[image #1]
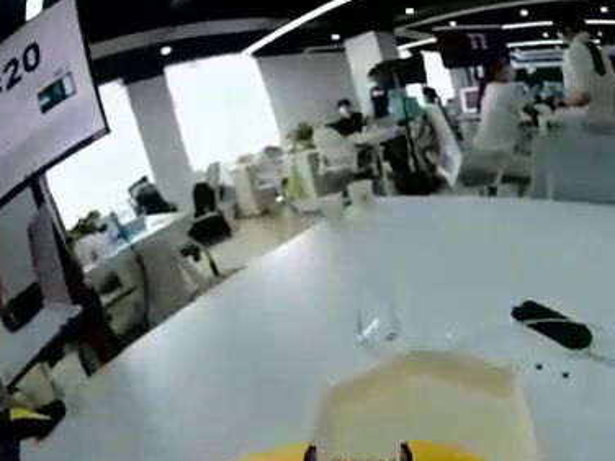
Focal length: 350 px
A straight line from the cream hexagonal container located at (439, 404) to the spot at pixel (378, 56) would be 21.8 ft long.
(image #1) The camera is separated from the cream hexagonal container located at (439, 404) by 1.0 ft.
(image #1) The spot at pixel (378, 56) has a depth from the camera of 19.2 ft.
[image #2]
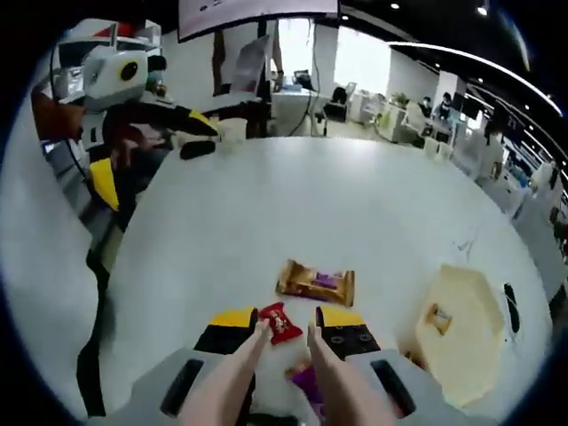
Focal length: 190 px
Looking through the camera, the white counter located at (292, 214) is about 0.9 ft away.
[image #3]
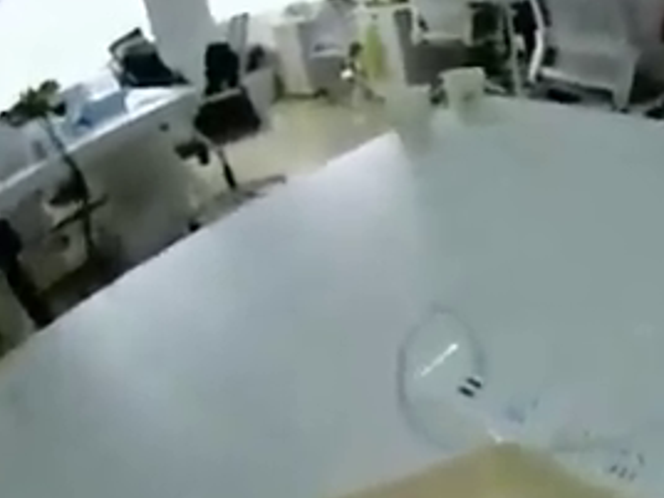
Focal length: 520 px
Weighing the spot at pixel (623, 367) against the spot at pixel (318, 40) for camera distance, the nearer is the spot at pixel (623, 367).
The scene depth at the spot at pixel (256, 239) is 2.2 ft.
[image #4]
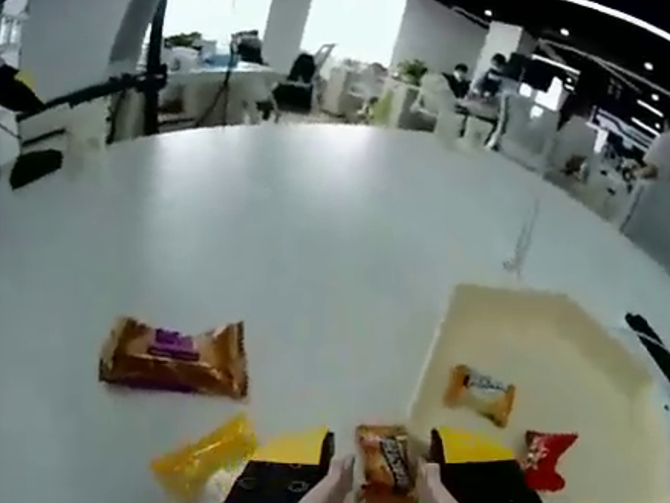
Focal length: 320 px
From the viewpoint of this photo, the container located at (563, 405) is 0.5 ft away.
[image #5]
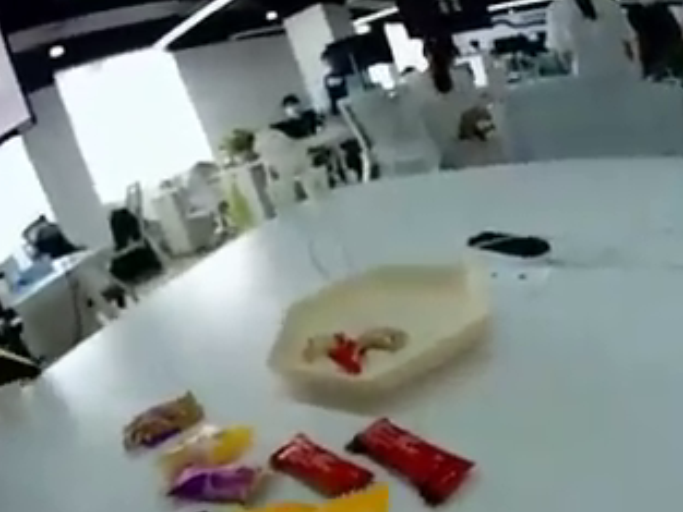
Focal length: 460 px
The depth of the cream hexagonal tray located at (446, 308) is 1.5 ft.
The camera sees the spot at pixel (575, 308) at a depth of 1.3 ft.
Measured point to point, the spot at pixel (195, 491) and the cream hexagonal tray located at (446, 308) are 1.0 ft apart.
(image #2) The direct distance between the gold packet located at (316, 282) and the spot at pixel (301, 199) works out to 0.5 ft.
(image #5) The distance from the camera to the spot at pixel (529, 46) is 18.6 ft.
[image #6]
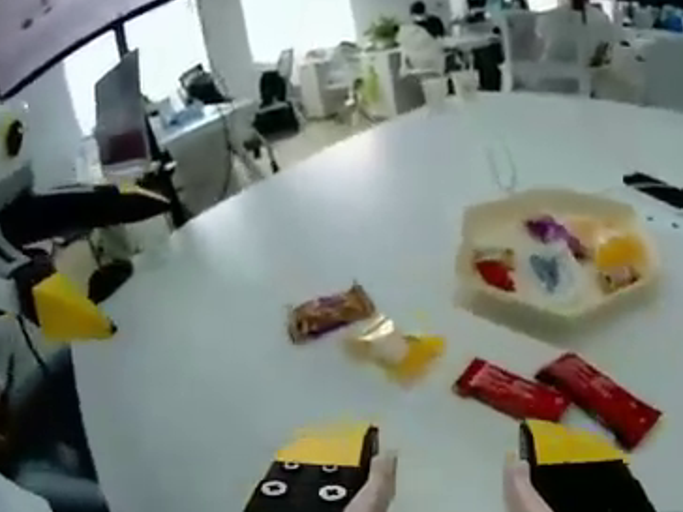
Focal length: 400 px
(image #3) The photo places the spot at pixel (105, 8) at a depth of 13.3 ft.
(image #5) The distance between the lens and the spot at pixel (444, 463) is 0.8 ft.
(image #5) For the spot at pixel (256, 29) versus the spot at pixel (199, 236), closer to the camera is the spot at pixel (199, 236).
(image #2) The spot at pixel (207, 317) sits 0.5 ft from the camera.
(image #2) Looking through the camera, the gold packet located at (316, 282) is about 0.6 ft away.
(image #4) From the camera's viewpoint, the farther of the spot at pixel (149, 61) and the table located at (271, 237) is the spot at pixel (149, 61).
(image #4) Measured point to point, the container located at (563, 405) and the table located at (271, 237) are 0.9 ft apart.
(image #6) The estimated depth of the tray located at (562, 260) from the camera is 1.1 ft.
